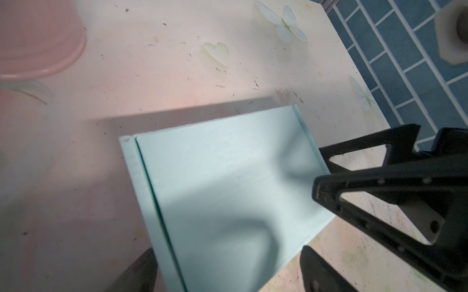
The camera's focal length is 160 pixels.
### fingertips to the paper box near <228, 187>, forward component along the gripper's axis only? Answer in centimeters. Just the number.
2.5

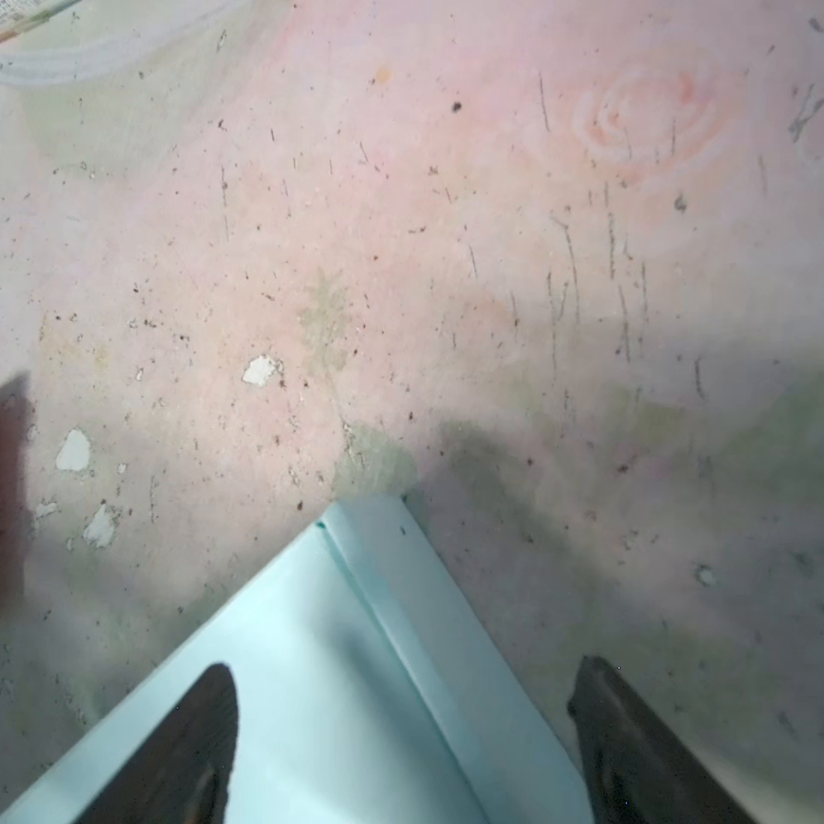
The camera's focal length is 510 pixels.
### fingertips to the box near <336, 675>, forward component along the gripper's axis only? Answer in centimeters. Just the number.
0.9

